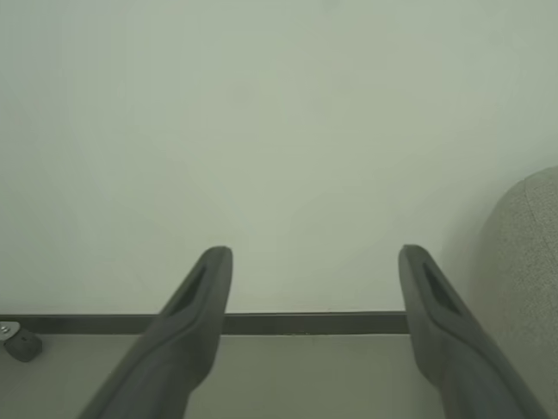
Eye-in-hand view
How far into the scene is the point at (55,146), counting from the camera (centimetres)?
62.4 centimetres
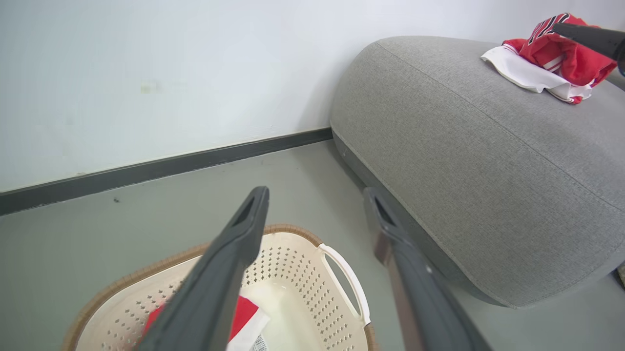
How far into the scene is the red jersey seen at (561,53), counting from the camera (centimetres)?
34.6 centimetres
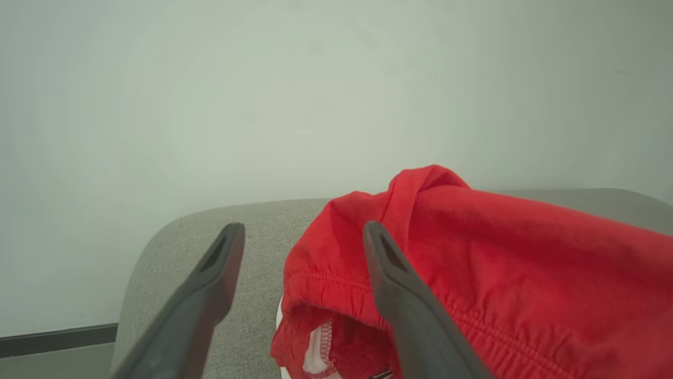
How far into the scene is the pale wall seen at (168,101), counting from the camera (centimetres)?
35.9 centimetres
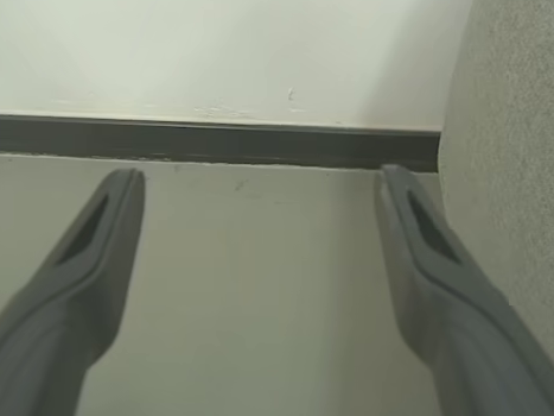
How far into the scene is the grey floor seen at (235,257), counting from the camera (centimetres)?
49.2 centimetres
